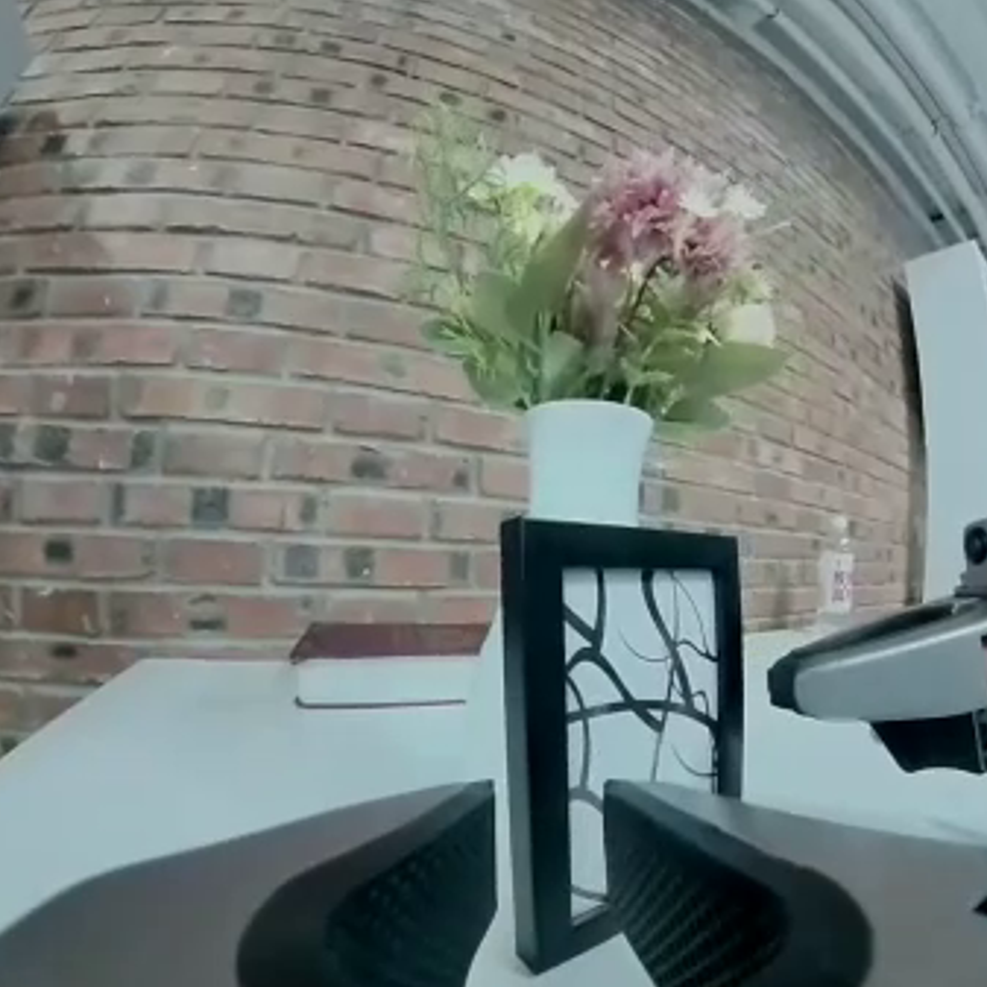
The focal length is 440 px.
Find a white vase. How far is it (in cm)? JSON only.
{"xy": [584, 458], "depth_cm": 17.4}
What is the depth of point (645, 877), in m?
0.085
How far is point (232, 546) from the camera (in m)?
0.419
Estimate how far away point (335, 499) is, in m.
0.470
